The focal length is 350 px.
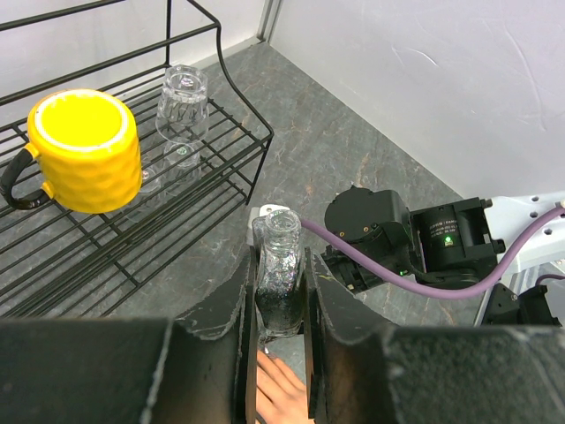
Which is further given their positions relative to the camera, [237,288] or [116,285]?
[116,285]

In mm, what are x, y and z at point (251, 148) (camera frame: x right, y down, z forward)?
(-44, -78, 420)

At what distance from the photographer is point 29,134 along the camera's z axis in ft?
0.912

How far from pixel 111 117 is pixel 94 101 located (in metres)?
0.025

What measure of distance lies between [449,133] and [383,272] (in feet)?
1.903

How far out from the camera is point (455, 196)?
0.753 meters

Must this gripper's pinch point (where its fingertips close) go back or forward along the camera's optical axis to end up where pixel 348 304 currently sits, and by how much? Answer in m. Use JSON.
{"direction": "back", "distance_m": 0.061}

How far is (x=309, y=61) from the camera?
2.750ft

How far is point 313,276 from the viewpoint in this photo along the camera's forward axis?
10.9 centimetres

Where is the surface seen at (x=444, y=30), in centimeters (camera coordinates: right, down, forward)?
(29.3, -34.1, 63.9)

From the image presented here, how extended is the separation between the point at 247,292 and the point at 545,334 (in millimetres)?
75

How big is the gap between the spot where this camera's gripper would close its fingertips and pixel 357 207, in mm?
175

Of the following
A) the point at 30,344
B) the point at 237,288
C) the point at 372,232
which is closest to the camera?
the point at 30,344

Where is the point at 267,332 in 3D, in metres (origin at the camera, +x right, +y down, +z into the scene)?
(-0.007, 0.042, 0.123)

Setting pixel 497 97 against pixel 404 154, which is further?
pixel 404 154

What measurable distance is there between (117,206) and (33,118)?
0.103 meters

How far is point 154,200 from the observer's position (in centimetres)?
51.2

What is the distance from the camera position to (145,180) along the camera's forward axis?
44.5 cm

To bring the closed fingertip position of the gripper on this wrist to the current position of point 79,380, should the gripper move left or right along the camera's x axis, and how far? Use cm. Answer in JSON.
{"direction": "left", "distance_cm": 1.7}

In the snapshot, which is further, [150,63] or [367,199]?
[150,63]

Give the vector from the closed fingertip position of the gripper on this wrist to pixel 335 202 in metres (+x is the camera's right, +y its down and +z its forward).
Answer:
(0.047, -0.029, 0.177)

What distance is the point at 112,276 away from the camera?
442mm

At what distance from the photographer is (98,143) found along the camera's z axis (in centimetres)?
28.6

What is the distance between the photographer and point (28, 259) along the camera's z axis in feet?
1.394

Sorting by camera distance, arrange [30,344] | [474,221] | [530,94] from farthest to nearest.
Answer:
[530,94] → [474,221] → [30,344]

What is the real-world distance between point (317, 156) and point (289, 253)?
0.579 meters

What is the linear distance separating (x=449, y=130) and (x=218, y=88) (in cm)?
49.4
